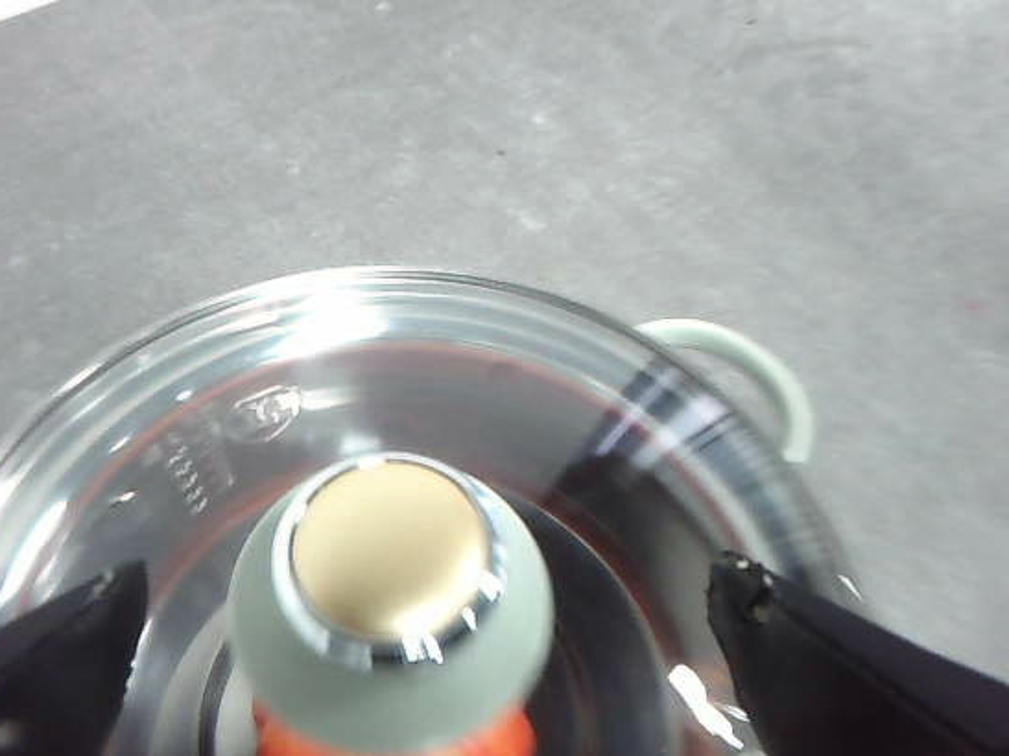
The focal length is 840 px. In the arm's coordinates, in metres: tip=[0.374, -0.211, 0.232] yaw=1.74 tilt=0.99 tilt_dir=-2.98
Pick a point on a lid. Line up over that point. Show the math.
Lid: pixel (384, 395)
Going straight down, the gripper lands at: (431, 669)
Gap right in the picture ≈ -0.015 m
Gap up in the picture ≈ 0.114 m
Picture right, in the arm's axes = (cos(yaw), sin(yaw)) = (cos(1.74), sin(1.74)) = (-0.168, 0.986)
Picture up, in the arm's axes = (-sin(yaw), cos(yaw)) = (-0.986, -0.168)
Move = gap right × picture right + gap up × picture up = -0.015 × (-0.168, 0.986) + 0.114 × (-0.986, -0.168) = (-0.110, -0.034) m
New position = tip + move = (0.374, -0.211) + (-0.110, -0.034) = (0.264, -0.245) m
Length of the move = √((-0.110)² + (-0.034)²) = 0.115 m
Lined up before moving (within 0.02 m)? 0.115 ≥ 0.02, so no
